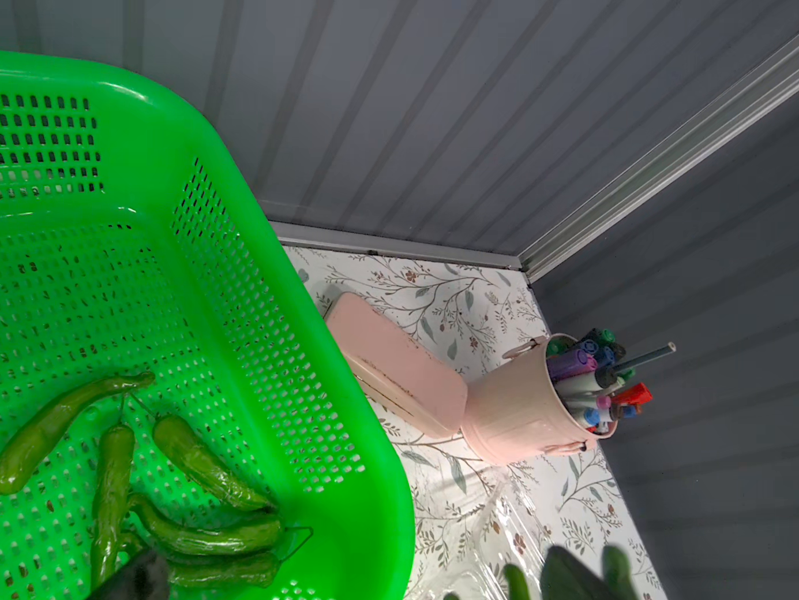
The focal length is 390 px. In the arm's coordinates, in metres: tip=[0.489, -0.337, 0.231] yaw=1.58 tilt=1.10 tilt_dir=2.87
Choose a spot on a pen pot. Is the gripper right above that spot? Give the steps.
Pen pot: at (517, 422)
Spot straight below the gripper: (202, 589)
Error right in the image ≈ 0.247 m
Error up in the image ≈ 0.126 m
Image right, in the arm's axes = (cos(yaw), sin(yaw)) = (cos(1.58), sin(1.58)) = (-0.009, 1.000)
Image up, in the arm's axes = (-sin(yaw), cos(yaw)) = (-1.000, -0.009)
Move = error right × image right + error up × image up = 0.247 × (-0.009, 1.000) + 0.126 × (-1.000, -0.009) = (-0.128, 0.246) m
Target = tip + move = (0.489, -0.337) + (-0.128, 0.246) = (0.361, -0.091) m
Length of the move = √((-0.128)² + 0.246²) = 0.277 m
Lined up (within 0.02 m)? 0.277 ≥ 0.02, so no
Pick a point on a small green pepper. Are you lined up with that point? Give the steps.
Small green pepper: at (40, 434)
Spot straight below the gripper: (202, 589)
Error right in the image ≈ -0.106 m
Error up in the image ≈ 0.071 m
Image right, in the arm's axes = (cos(yaw), sin(yaw)) = (cos(1.58), sin(1.58)) = (-0.009, 1.000)
Image up, in the arm's axes = (-sin(yaw), cos(yaw)) = (-1.000, -0.009)
Move = error right × image right + error up × image up = -0.106 × (-0.009, 1.000) + 0.071 × (-1.000, -0.009) = (-0.070, -0.107) m
Target = tip + move = (0.489, -0.337) + (-0.070, -0.107) = (0.419, -0.444) m
Length of the move = √((-0.070)² + (-0.107)²) = 0.128 m
Lined up (within 0.02 m)? 0.128 ≥ 0.02, so no
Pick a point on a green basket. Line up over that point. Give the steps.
Green basket: at (36, 241)
Spot straight below the gripper: (202, 589)
Error right in the image ≈ -0.157 m
Error up in the image ≈ 0.204 m
Image right, in the arm's axes = (cos(yaw), sin(yaw)) = (cos(1.58), sin(1.58)) = (-0.009, 1.000)
Image up, in the arm's axes = (-sin(yaw), cos(yaw)) = (-1.000, -0.009)
Move = error right × image right + error up × image up = -0.157 × (-0.009, 1.000) + 0.204 × (-1.000, -0.009) = (-0.203, -0.159) m
Target = tip + move = (0.489, -0.337) + (-0.203, -0.159) = (0.286, -0.496) m
Length of the move = √((-0.203)² + (-0.159)²) = 0.258 m
Lined up already (within 0.02 m)? 0.258 ≥ 0.02, so no
